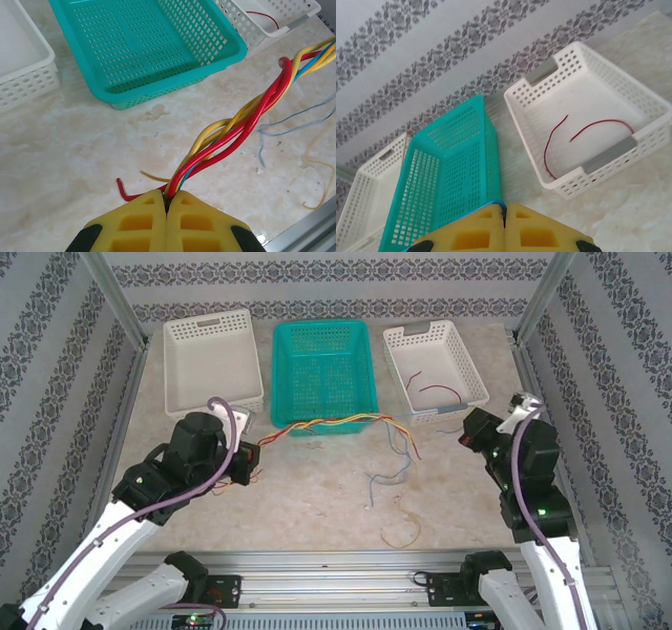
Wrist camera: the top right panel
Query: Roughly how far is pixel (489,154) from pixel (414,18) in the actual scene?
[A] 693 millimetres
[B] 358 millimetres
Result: [B] 358 millimetres
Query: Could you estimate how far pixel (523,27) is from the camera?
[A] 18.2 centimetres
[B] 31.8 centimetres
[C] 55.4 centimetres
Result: [C] 55.4 centimetres
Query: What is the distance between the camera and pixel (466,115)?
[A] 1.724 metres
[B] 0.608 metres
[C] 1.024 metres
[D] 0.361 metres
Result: [B] 0.608 metres
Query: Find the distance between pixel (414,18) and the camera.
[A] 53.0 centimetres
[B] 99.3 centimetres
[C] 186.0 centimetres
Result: [A] 53.0 centimetres
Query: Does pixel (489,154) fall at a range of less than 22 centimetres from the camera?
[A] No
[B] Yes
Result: [A] No
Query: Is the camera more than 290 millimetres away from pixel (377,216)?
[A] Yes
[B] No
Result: [A] Yes
